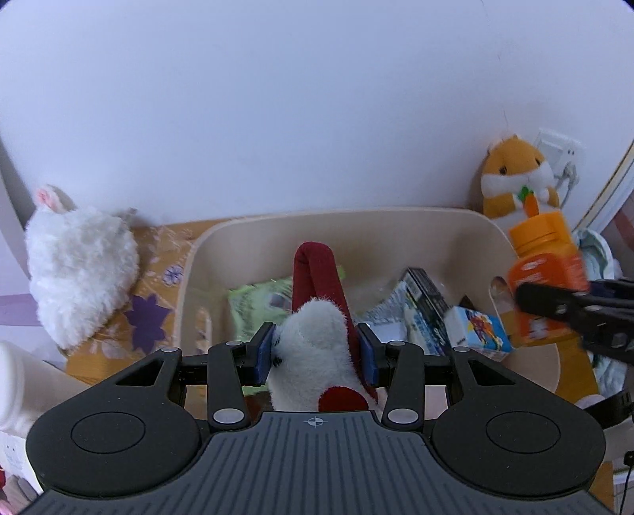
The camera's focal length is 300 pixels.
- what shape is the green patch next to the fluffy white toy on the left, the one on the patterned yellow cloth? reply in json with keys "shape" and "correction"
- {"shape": "star", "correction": "the star on the cloth is purple, not green"}
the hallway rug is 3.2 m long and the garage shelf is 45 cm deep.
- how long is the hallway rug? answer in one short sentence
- the hallway rug is 3.2 m long.
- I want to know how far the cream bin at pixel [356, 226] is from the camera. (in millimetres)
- About 255 mm
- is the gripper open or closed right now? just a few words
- partly open, around a toy
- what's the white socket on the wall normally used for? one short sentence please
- it's used to plug in electrical devices for power.
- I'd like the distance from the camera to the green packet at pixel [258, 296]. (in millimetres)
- About 269 mm
